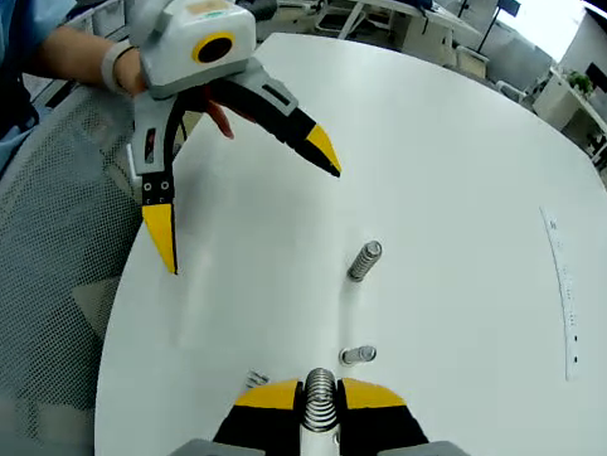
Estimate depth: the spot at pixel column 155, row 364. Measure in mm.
191
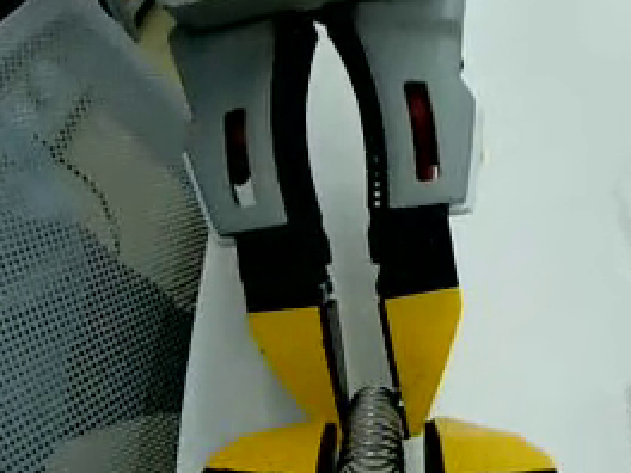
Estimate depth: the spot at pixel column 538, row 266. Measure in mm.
233
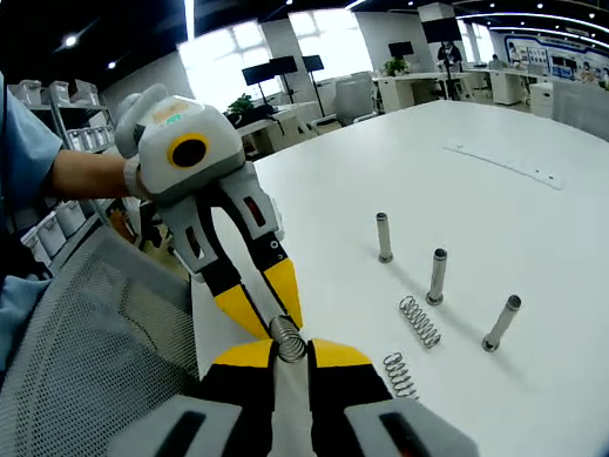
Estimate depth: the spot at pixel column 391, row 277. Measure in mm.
250
